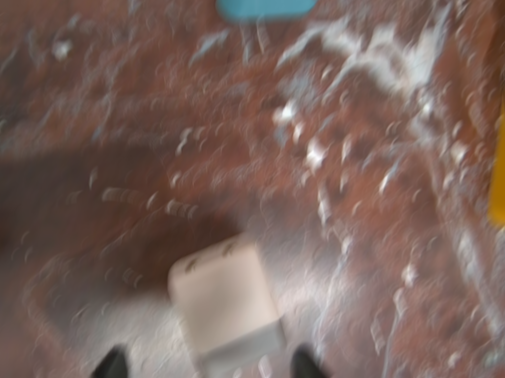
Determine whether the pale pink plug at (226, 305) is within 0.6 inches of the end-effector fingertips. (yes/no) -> No.
